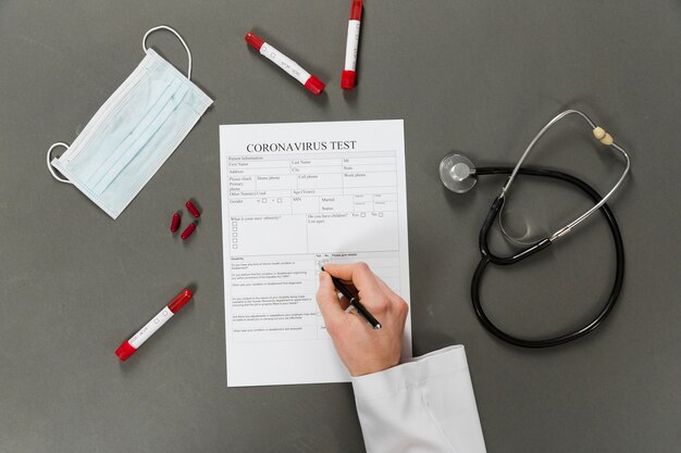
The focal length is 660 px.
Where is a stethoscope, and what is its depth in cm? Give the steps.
Position in the image: (466, 181)
Edge pixels: (533, 138), (555, 344)
Span in pixels = sqrt((555 - 533)**2 + (344 - 138)**2) = 207 px
Actual span ~ 23.3 cm
Depth = focal length * actual span / span in pixels = 660 * 23.3 / 207 = 74.3 cm
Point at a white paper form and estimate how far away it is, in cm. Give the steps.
Position in the image: (305, 233)
Edge pixels: (261, 385), (337, 122)
Span in pixels = sqrt((337 - 261)**2 + (385 - 122)**2) = 274 px
Actual span ~ 31.4 cm
Depth = focal length * actual span / span in pixels = 660 * 31.4 / 274 = 75.6 cm
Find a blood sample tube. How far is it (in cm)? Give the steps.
Position in the image: (285, 63)
Edge pixels: (246, 34), (323, 90)
Span in pixels = sqrt((323 - 246)**2 + (90 - 34)**2) = 95 px
Actual span ~ 10.8 cm
Depth = focal length * actual span / span in pixels = 660 * 10.8 / 95 = 75.0 cm
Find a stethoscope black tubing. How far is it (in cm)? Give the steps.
Position in the image: (515, 260)
Edge pixels: (532, 347), (565, 173)
Span in pixels = sqrt((565 - 532)**2 + (347 - 173)**2) = 177 px
Actual span ~ 19.9 cm
Depth = focal length * actual span / span in pixels = 660 * 19.9 / 177 = 74.2 cm
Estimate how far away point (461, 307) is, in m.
0.751
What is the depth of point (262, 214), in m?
0.752
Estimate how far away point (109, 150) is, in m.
0.751
